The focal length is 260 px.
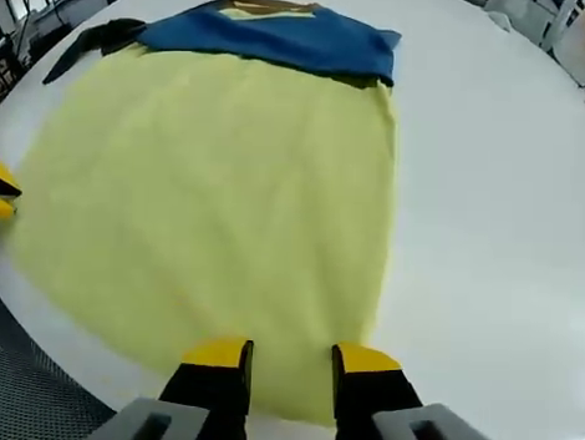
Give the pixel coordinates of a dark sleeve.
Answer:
(91,43)

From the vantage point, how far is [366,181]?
156mm

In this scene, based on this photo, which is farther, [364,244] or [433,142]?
[433,142]

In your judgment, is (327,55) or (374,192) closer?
(374,192)

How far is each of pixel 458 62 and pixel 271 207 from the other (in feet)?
1.059

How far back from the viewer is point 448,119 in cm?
19.3

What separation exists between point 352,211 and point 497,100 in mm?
269

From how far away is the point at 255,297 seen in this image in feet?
0.412

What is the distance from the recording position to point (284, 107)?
0.595 feet

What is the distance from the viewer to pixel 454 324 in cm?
12.2

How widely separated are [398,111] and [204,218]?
0.169 meters

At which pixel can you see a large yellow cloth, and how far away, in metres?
[209, 173], 0.154 metres

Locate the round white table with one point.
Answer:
(496, 223)

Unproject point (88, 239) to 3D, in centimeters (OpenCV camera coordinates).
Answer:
(-13.2, 1.2, 13.3)

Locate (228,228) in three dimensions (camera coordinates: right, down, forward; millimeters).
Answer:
(-35, 5, 140)

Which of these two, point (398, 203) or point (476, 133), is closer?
point (398, 203)

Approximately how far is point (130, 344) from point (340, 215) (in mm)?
138

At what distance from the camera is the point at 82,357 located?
103mm

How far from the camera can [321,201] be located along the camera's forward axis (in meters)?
0.149

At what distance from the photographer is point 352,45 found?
0.737 ft
